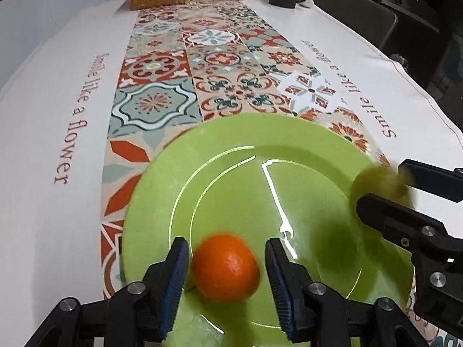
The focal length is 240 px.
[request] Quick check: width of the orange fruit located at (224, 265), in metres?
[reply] 0.035 m
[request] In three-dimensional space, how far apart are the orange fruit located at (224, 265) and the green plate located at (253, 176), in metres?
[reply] The distance is about 0.092 m.
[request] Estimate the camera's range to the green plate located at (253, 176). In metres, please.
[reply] The camera is 0.191 m from the green plate located at (253, 176).
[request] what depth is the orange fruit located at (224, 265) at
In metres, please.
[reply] It's roughly 0.115 m from the lens.
